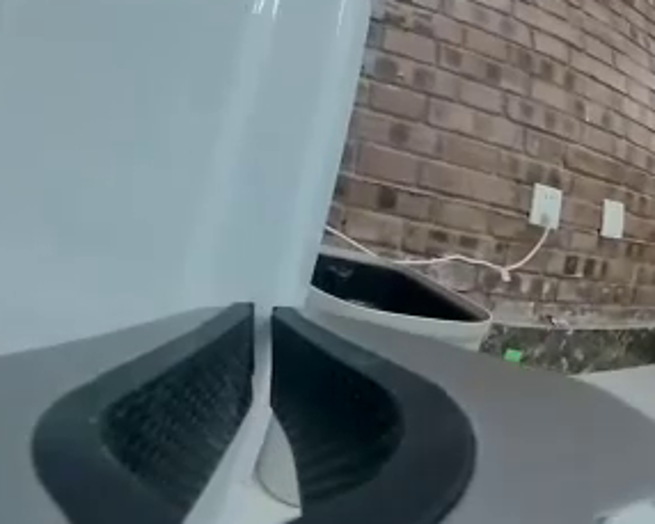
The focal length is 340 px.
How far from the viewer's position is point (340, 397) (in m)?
0.088

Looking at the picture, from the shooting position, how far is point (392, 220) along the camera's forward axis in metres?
0.657

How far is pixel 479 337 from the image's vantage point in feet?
1.048

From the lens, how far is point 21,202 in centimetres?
14.8

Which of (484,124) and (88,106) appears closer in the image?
(88,106)

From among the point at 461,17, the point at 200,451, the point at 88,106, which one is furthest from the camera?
the point at 461,17

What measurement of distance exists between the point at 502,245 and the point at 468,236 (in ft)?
0.293

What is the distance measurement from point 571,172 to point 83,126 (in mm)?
918

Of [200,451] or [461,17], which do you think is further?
[461,17]

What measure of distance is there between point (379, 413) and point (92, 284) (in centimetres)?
15.5

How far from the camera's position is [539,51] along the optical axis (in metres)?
0.648

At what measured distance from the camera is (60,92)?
0.452 feet

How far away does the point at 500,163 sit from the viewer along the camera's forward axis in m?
0.681

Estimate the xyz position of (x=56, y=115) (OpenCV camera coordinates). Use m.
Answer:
(-0.147, -0.070, 0.140)

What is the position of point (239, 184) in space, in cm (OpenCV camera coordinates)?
(-4.2, -3.6, 16.1)

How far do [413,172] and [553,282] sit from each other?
0.440 meters

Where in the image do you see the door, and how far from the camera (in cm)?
[127,159], 14.9 cm

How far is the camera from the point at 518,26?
0.624 m
